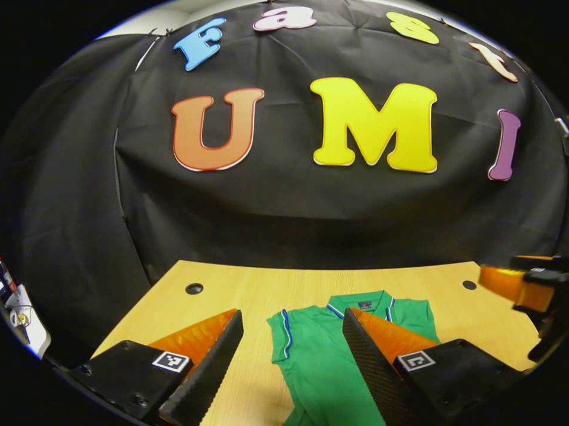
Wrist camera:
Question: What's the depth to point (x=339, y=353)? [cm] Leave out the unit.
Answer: 21.7

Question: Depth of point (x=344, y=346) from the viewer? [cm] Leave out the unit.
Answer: 23.1

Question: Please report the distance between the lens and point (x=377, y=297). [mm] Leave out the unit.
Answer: 344

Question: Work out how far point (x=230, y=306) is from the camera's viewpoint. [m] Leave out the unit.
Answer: 0.342

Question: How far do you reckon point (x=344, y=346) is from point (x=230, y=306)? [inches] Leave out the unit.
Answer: 9.6

